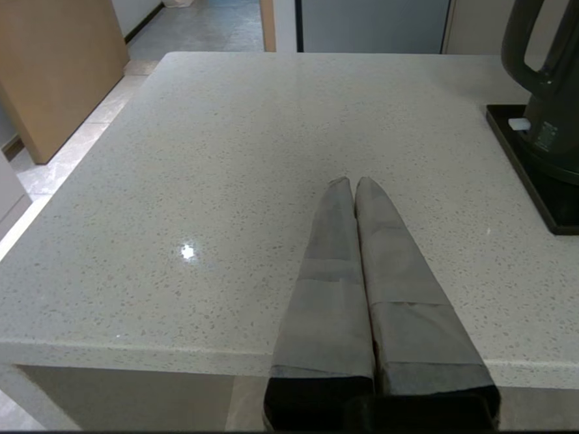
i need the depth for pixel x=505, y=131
50.1 centimeters

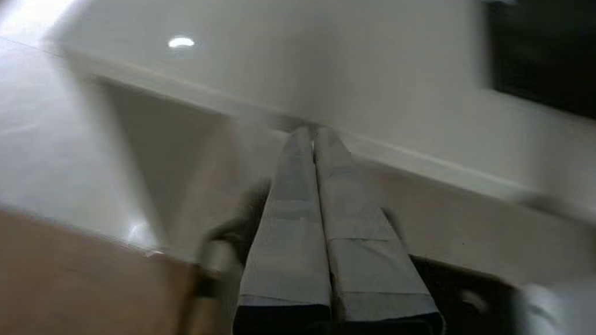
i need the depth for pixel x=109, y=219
105.4 centimeters

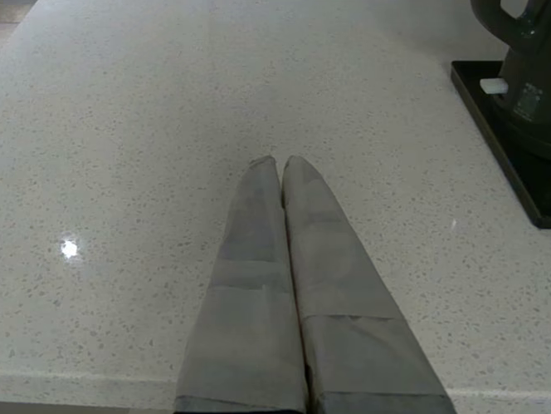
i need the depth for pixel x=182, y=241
40.0 centimeters

